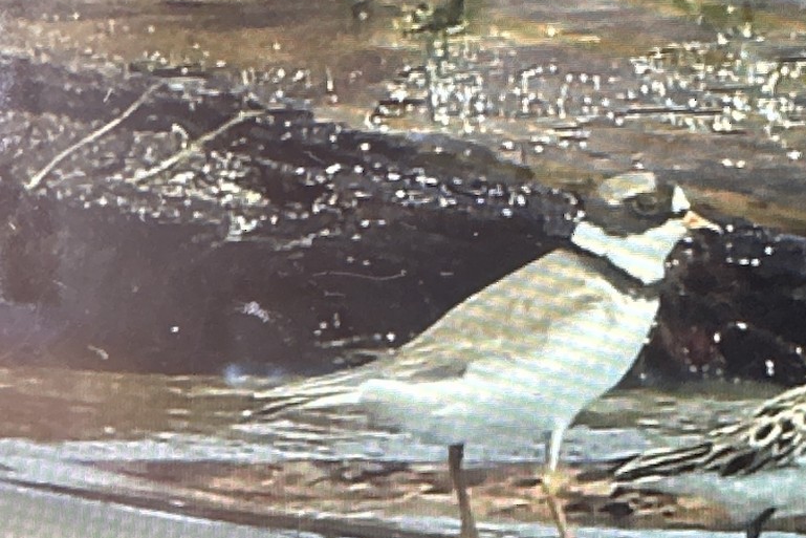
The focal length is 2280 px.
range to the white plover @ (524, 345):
765 millimetres
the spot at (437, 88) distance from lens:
789 millimetres
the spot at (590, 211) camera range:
777 millimetres
